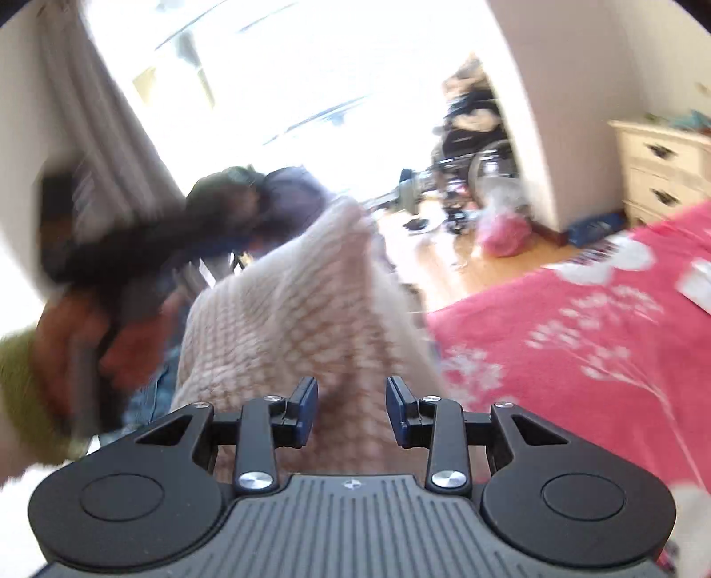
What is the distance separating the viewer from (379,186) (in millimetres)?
2869

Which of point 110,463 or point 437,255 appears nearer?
point 110,463

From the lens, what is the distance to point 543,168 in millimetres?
1158

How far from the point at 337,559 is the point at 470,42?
164.7 centimetres

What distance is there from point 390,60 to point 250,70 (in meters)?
1.227

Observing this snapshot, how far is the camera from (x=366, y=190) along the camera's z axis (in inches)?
114.05

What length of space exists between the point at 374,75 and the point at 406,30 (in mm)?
541

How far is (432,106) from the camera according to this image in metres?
1.676

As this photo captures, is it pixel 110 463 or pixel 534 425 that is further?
pixel 534 425

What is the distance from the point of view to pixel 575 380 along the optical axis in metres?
0.251

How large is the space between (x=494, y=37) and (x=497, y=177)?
2.286 ft

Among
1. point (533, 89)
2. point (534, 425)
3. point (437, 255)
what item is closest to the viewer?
point (534, 425)

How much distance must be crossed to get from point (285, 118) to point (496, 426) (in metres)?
3.063

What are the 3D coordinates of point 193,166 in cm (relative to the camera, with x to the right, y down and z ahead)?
(-86.5, -73.3, 151.9)

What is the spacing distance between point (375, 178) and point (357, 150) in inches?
12.23

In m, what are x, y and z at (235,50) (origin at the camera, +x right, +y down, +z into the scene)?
(-1.061, -2.245, 2.164)

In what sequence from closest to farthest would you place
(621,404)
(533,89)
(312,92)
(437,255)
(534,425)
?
1. (534,425)
2. (621,404)
3. (533,89)
4. (437,255)
5. (312,92)

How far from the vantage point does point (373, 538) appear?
0.041 m

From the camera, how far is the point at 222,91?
2330 millimetres

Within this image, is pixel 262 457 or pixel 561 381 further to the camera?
pixel 561 381

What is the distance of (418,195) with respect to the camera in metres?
1.939

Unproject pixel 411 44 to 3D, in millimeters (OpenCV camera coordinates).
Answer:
(488, -2232, 2190)

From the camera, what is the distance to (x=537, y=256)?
4.255 ft
